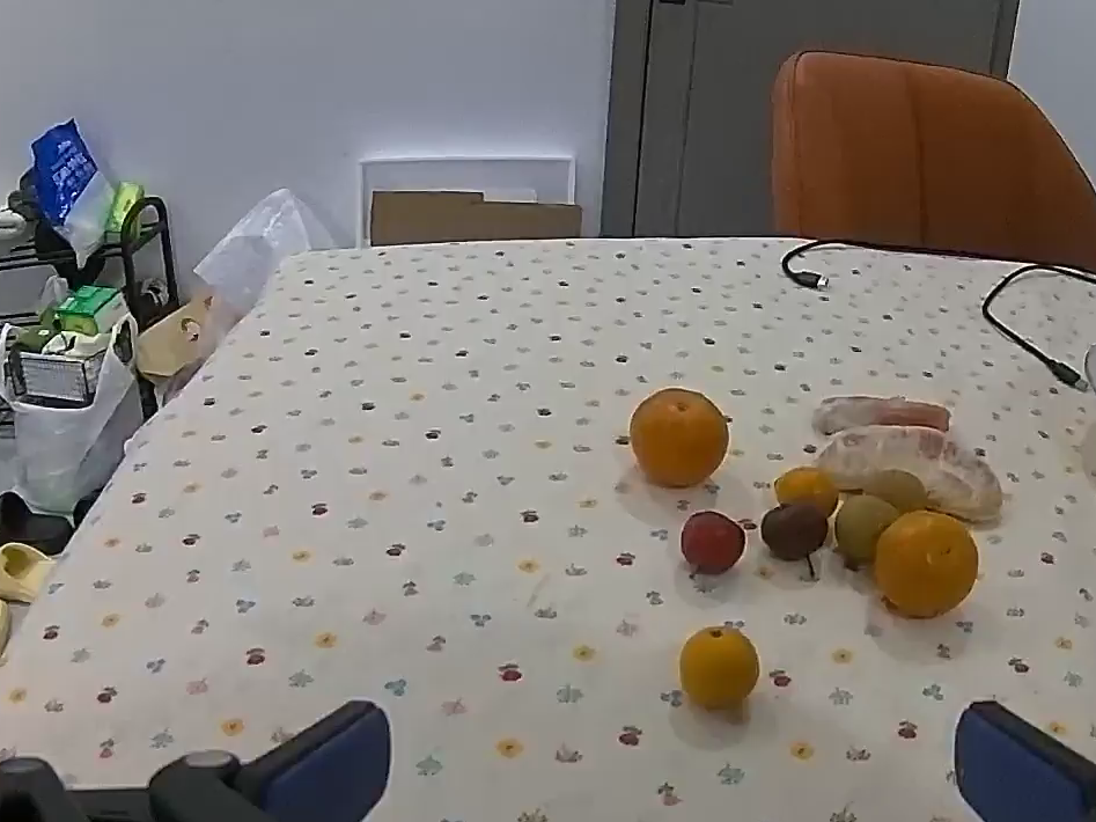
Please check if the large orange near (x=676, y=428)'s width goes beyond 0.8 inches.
yes

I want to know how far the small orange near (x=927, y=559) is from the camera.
11.8 inches

